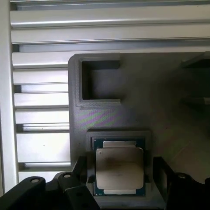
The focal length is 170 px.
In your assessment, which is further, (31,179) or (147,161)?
(147,161)

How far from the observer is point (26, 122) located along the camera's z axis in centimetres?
17.1

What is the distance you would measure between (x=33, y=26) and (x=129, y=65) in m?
0.101

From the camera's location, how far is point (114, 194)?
15.3 centimetres

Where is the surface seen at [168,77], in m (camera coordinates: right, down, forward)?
(0.059, -0.025, 0.158)

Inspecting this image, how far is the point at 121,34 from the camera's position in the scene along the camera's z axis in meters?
0.164

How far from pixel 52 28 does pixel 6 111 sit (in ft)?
0.305

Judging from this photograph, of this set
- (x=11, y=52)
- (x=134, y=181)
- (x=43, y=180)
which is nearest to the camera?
(x=43, y=180)

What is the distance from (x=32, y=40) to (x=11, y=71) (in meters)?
0.037

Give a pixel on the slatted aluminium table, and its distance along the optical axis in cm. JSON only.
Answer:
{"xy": [42, 109], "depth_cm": 17.0}

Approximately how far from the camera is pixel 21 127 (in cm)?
17.4

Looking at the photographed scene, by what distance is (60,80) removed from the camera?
0.167m

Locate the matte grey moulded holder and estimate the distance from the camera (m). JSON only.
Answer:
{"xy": [151, 100], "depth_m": 0.159}

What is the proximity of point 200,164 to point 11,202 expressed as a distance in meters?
0.158

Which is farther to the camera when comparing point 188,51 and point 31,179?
point 188,51

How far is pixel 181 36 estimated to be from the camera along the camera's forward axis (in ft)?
0.531

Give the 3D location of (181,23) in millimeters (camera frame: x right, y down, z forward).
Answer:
(73, -77, 161)

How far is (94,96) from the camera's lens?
162 mm

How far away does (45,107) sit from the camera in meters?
0.171
